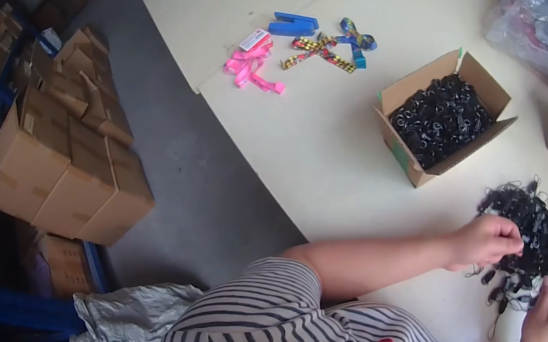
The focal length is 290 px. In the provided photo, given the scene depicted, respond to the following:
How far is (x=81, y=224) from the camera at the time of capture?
4.135 feet

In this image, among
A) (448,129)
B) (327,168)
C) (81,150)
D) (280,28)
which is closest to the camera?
(448,129)

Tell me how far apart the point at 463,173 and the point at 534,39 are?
33.7 cm

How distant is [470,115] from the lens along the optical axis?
31.8 centimetres

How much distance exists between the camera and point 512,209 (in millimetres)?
327

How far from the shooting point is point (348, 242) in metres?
0.366

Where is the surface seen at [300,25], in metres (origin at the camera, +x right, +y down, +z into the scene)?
(0.054, -0.328, 0.589)

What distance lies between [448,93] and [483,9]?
0.375 metres

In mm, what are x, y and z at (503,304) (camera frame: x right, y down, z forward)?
(329, 220, 291)

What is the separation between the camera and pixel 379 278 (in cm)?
34.4

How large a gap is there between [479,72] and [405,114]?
129 millimetres

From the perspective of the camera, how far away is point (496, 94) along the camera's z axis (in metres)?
0.289

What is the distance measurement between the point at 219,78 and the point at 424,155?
0.489m

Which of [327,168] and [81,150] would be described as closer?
[327,168]

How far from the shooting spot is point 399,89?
37.3cm

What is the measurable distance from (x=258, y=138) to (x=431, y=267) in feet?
1.259

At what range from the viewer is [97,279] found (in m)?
1.318

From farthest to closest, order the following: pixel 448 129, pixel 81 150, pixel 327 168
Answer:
pixel 81 150 → pixel 327 168 → pixel 448 129

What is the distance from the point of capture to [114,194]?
50.79 inches

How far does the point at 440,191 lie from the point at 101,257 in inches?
70.94

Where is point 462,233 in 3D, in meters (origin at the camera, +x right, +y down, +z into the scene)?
(0.224, 0.084, 0.287)
